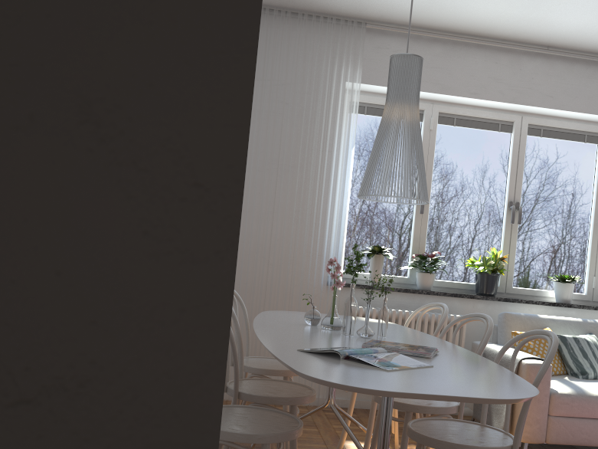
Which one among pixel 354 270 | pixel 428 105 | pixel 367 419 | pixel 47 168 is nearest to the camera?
pixel 47 168

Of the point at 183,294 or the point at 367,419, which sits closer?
the point at 183,294

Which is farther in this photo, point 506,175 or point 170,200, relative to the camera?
point 506,175

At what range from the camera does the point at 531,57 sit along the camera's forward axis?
5322 millimetres

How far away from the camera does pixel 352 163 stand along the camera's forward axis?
16.6ft

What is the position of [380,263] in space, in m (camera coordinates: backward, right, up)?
(-5.14, 0.62, -0.29)

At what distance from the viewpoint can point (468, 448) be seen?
2.29 metres

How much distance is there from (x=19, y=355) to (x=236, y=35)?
184 mm

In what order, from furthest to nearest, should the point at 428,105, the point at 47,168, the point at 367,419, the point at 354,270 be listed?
the point at 428,105, the point at 367,419, the point at 354,270, the point at 47,168

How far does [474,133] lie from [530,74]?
0.61m

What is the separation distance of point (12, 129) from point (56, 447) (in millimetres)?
150

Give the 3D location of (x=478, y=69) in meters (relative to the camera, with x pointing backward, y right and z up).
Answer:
(-5.28, 1.39, 1.20)

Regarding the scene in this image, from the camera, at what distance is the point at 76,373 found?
0.32m

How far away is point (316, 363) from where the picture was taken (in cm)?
216

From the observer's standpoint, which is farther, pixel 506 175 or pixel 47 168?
pixel 506 175

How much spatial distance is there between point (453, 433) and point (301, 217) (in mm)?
2715

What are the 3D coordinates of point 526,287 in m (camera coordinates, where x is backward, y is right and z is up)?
(-5.53, 1.87, -0.52)

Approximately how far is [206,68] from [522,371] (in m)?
4.17

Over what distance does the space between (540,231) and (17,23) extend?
565 centimetres

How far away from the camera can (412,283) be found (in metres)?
5.38

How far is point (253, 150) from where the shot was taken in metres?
4.99

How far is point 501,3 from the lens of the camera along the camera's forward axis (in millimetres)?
4547

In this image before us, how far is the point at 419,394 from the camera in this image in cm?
181
